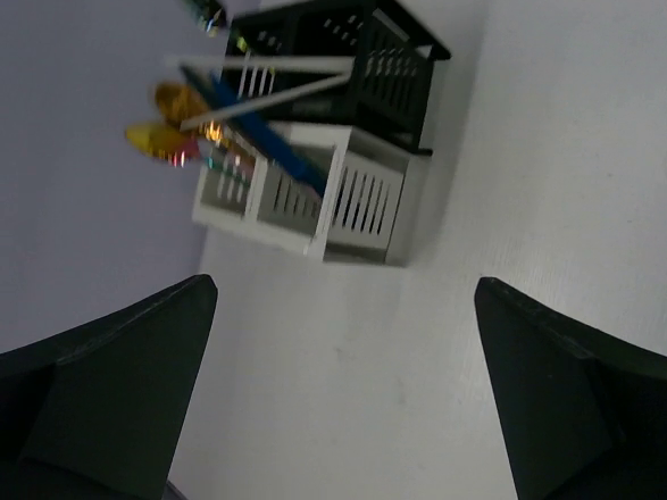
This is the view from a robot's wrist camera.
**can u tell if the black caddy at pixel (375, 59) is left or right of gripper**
right

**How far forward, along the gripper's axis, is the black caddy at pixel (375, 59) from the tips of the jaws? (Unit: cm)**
24.8

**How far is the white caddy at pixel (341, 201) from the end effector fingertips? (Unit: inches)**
8.0

